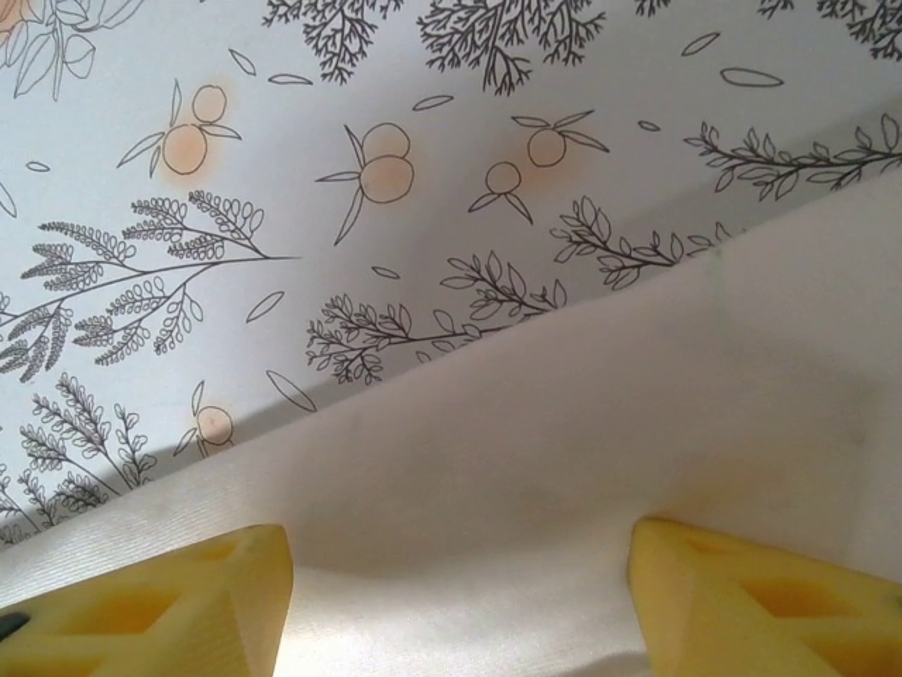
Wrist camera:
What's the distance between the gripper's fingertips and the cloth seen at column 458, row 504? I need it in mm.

about 11 millimeters

